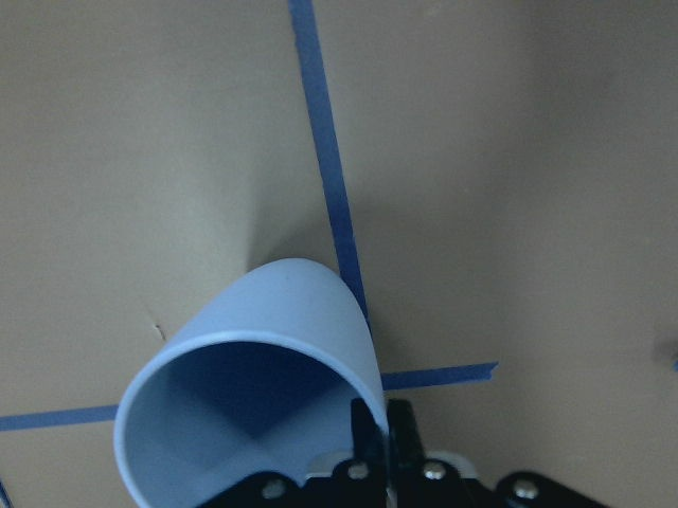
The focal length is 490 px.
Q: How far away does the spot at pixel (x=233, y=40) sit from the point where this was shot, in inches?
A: 8 inches
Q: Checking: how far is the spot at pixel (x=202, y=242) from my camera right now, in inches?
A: 9 inches
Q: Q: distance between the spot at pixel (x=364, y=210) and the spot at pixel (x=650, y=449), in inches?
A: 8 inches
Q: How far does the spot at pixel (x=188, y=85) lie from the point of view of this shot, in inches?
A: 8 inches
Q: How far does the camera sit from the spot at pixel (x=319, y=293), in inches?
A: 7 inches
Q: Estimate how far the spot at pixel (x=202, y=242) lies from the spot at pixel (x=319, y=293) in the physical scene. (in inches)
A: 3 inches
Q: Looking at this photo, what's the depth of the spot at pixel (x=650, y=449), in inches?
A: 10 inches
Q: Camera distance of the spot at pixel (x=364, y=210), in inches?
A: 9 inches
